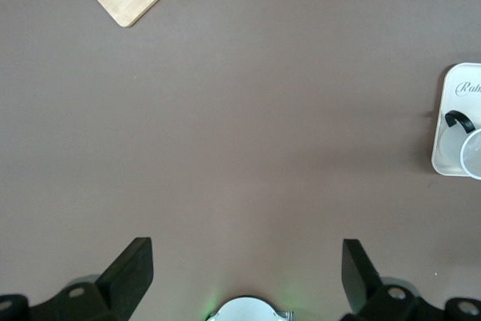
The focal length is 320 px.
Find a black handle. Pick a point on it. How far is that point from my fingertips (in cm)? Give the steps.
Where the fingertips would meet: pixel (247, 256), depth ≈ 16.4 cm
Black handle: pixel (453, 116), depth ≈ 57.1 cm
Ahead = object depth - fingertip depth = 57.1 - 16.4 = 40.7 cm
Right of the fingertips ≈ 34.3 cm
Down from the fingertips ≈ -9.5 cm
Total distance = sqrt(ahead^2 + right^2 + down^2) = sqrt(40.7^2 + 34.3^2 + (-9.5)^2) = 54.1 cm
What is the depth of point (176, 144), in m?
0.646
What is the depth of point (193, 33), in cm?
60.0
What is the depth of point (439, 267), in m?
0.701
